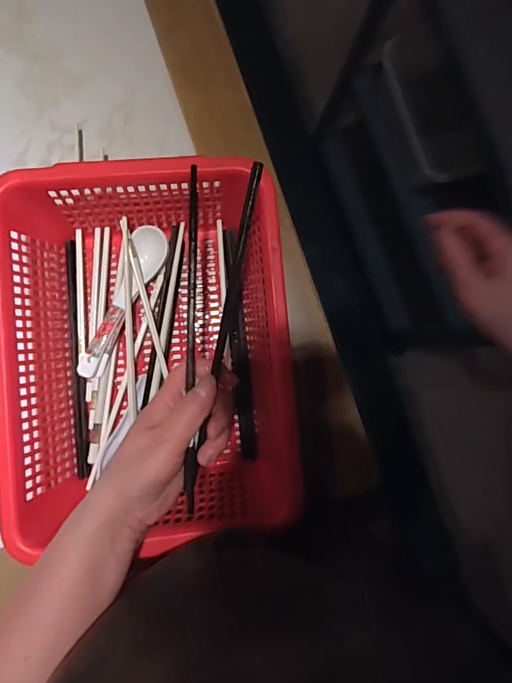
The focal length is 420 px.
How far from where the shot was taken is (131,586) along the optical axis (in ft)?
1.030

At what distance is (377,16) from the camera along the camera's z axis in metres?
0.785

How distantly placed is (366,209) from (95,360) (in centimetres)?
102.9

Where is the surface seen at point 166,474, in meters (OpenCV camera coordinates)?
(-0.061, 0.090, 0.295)

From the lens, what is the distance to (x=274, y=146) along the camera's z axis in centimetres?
132.1

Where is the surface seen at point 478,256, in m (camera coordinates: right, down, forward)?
(0.177, -0.068, 0.330)

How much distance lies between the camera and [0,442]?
356 mm

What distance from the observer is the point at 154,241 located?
1.462 ft

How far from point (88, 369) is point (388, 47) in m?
0.829

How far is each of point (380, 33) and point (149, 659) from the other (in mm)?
1011

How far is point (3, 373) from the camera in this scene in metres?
0.356

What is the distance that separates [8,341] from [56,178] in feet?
0.482

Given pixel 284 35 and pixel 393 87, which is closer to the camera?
pixel 393 87

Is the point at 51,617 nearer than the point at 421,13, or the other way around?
the point at 51,617

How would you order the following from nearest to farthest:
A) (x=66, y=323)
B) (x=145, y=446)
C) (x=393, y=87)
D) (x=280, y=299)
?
(x=145, y=446) < (x=280, y=299) < (x=66, y=323) < (x=393, y=87)

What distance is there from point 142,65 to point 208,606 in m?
0.528

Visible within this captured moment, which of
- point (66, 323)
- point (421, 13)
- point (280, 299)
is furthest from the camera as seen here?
point (421, 13)

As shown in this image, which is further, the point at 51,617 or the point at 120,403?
the point at 120,403

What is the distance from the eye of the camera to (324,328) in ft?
1.556

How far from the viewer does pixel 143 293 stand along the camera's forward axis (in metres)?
0.440

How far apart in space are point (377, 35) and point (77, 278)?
0.788 metres

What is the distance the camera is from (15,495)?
0.360 metres

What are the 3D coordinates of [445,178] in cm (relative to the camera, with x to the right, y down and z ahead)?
(37.1, -32.0, 80.4)
